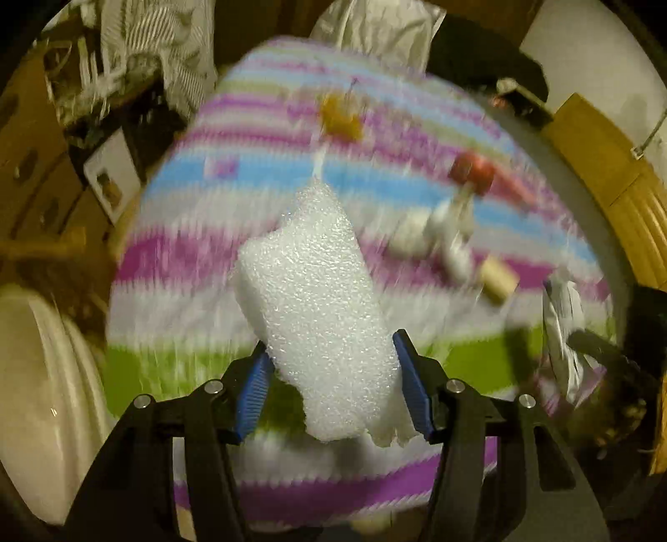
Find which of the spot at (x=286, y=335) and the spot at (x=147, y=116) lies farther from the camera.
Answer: spot at (x=147, y=116)
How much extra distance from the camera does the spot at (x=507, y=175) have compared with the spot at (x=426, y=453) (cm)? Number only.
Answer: 26.2
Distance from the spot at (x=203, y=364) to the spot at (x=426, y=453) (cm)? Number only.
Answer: 17.4
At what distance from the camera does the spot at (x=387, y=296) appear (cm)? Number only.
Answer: 21.2
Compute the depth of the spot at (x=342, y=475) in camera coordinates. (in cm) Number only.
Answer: 13.3
